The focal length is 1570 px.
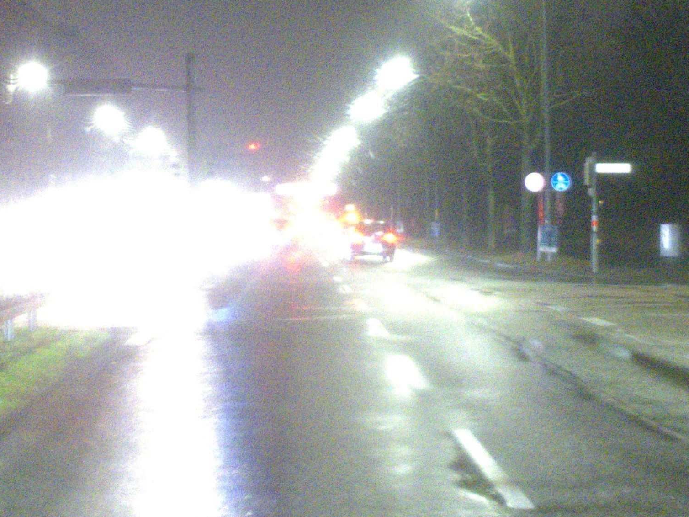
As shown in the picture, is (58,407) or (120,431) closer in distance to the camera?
(120,431)

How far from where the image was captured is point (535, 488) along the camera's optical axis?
30.2 feet

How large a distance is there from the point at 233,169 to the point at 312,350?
2415 centimetres

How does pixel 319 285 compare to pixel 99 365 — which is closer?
pixel 99 365

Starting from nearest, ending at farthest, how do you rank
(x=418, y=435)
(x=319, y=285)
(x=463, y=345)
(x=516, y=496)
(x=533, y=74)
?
(x=516, y=496) < (x=418, y=435) < (x=463, y=345) < (x=319, y=285) < (x=533, y=74)

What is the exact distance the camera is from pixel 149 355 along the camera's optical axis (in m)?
17.4

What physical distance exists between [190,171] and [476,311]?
18454 millimetres

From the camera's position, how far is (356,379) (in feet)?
49.8

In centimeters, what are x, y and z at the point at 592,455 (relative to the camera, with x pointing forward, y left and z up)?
(1058, -167, -131)

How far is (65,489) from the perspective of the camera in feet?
30.1

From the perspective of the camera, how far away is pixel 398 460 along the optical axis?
10.5m

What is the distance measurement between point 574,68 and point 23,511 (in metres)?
51.7

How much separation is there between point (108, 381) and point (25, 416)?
3.57 meters

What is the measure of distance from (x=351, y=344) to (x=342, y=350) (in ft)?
1.16

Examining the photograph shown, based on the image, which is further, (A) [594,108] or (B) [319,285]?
(A) [594,108]

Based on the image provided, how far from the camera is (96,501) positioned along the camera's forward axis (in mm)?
8724

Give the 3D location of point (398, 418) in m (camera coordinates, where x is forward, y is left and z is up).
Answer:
(12.48, -0.43, -1.27)

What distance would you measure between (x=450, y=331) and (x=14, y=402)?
1054cm

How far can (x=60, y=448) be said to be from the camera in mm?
10737

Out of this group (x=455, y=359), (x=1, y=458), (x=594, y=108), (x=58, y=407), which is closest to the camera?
(x=1, y=458)

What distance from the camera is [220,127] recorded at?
1656 inches

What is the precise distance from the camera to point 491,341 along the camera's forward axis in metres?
20.0

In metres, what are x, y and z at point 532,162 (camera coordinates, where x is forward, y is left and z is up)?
(52.92, -6.33, 3.21)
